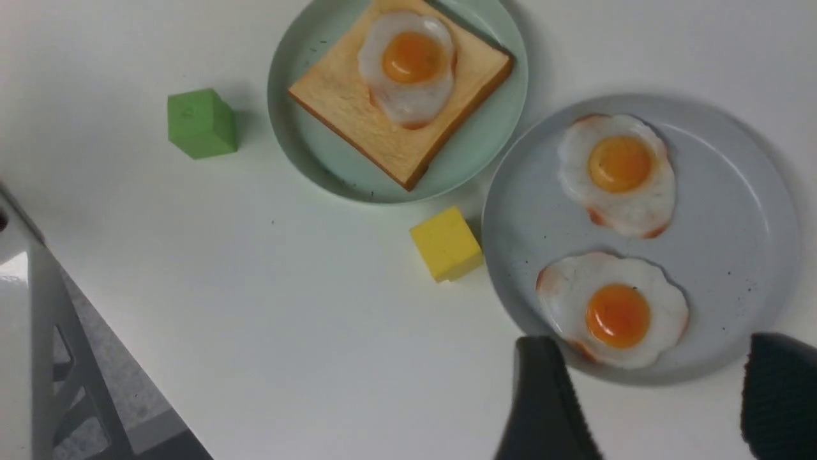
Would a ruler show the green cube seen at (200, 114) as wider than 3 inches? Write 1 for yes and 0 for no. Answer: 0
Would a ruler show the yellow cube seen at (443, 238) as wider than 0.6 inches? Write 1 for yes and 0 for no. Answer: 1
